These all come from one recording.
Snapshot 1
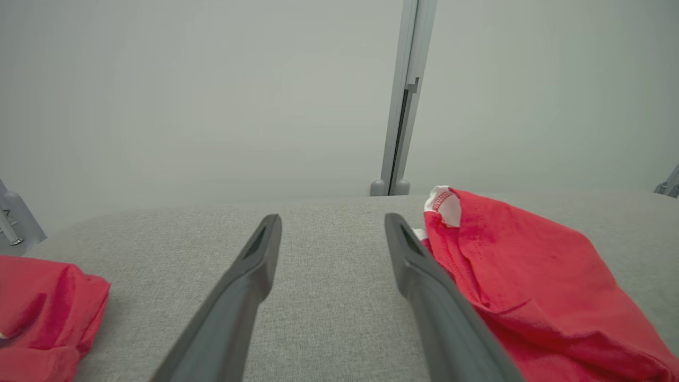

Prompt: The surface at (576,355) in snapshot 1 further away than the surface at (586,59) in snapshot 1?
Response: Nope.

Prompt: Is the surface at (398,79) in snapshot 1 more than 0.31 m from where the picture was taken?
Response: Yep.

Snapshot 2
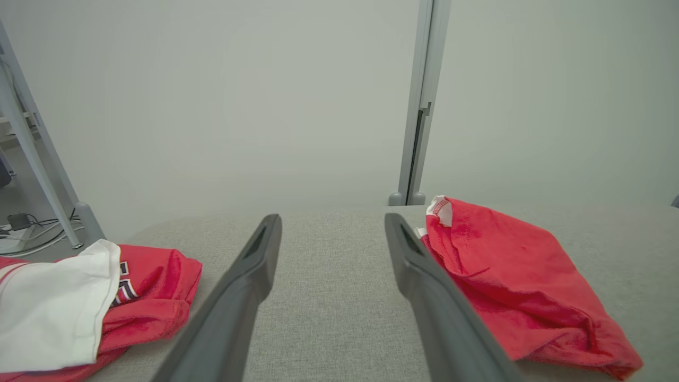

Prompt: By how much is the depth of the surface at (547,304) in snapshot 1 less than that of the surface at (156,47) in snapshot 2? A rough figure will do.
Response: 0.44 m.

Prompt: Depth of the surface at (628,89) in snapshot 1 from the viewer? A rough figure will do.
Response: Approx. 0.66 m.

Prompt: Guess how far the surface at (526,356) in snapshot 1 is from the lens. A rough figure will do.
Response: Approx. 0.14 m.

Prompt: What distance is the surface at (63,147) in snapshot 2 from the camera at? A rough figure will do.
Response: Approx. 0.69 m.

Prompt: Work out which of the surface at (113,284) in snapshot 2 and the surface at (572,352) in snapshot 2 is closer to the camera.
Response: The surface at (572,352) in snapshot 2.

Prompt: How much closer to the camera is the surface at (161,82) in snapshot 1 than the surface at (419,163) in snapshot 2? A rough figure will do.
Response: 0.22 m.

